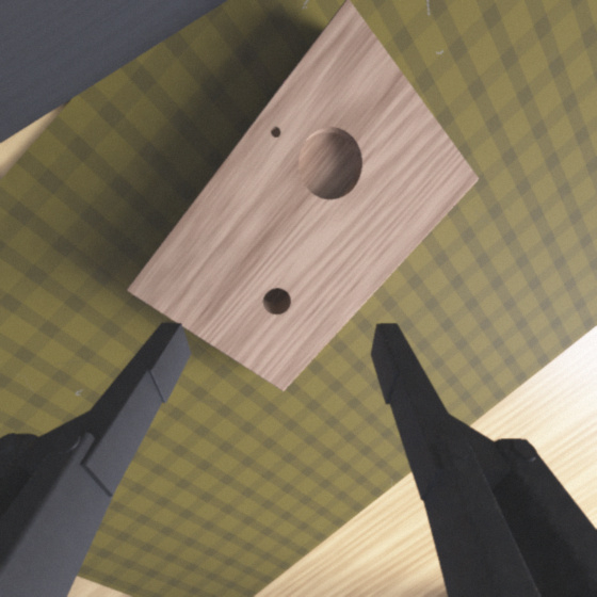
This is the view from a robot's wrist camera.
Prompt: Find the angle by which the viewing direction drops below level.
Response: 71 deg

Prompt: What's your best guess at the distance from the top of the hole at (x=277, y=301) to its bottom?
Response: 2.2 centimetres

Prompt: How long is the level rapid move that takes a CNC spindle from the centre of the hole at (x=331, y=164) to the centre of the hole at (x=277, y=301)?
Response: 7.7 centimetres

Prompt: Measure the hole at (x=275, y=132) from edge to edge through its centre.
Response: 0.5 centimetres

